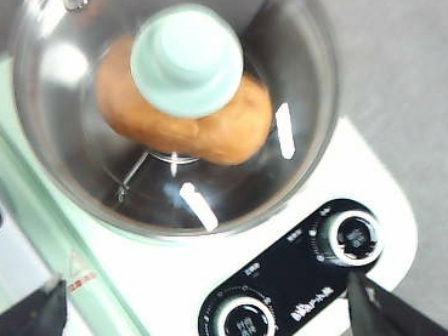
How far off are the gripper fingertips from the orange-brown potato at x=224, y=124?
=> 15.4 cm
